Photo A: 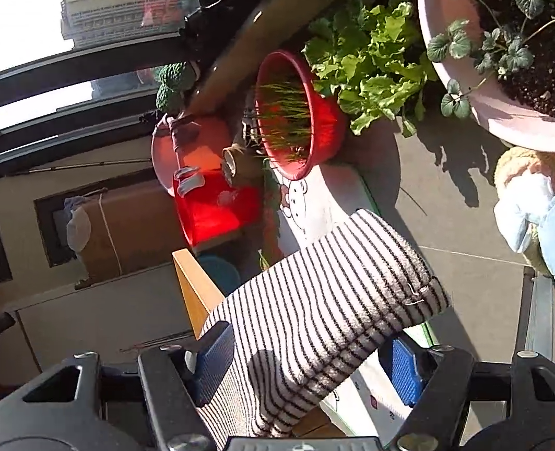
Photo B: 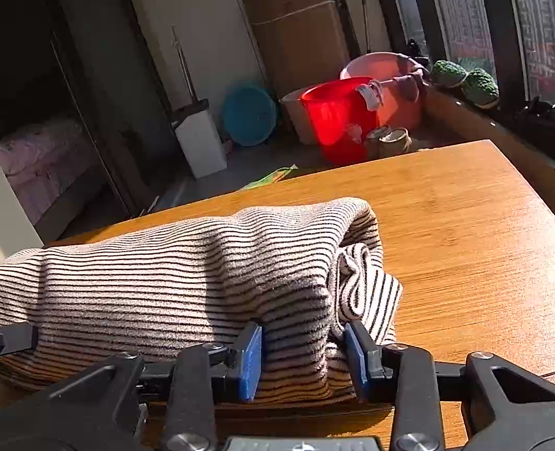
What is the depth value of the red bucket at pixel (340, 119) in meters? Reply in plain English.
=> 1.6m or so.
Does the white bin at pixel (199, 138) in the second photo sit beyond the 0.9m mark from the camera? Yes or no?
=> yes
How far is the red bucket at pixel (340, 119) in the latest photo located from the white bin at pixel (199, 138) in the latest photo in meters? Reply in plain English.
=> Looks like 0.8m.
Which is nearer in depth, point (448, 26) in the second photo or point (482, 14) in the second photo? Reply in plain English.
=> Point (482, 14) in the second photo is nearer the lens.
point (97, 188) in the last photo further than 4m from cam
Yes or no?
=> no
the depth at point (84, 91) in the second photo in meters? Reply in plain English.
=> Roughly 1.5m from the viewpoint.
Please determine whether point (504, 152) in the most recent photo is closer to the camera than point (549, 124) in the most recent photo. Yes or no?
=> no
